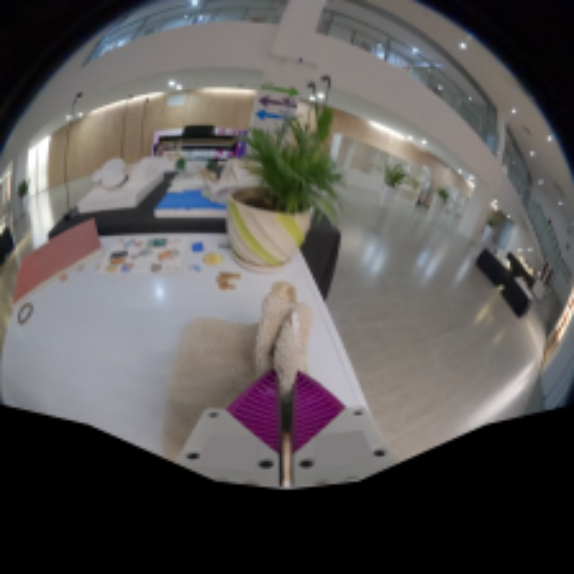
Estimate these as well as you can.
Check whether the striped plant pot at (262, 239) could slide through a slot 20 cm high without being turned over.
yes
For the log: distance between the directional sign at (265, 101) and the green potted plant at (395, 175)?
My estimate is 322.6 cm.
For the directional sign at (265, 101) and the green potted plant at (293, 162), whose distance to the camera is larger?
The directional sign is the more distant one.
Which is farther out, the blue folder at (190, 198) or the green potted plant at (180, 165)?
The green potted plant, by depth.
